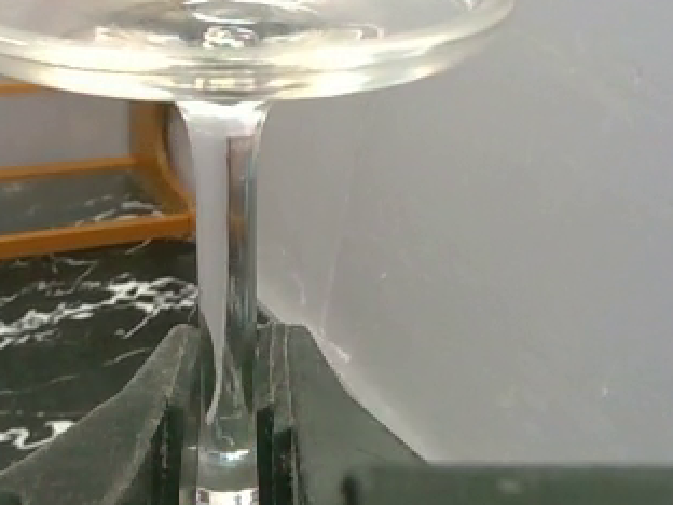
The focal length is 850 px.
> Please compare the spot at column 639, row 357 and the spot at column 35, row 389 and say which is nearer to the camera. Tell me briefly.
The spot at column 639, row 357, it seems.
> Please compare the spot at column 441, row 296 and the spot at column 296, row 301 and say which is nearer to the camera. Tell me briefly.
The spot at column 441, row 296, it seems.
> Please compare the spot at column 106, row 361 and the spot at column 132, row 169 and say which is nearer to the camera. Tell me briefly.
The spot at column 106, row 361, it seems.
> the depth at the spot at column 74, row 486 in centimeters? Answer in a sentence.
It's about 7.5 centimeters away.
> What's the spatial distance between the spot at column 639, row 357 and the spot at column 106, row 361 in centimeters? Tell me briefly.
About 38.6 centimeters apart.
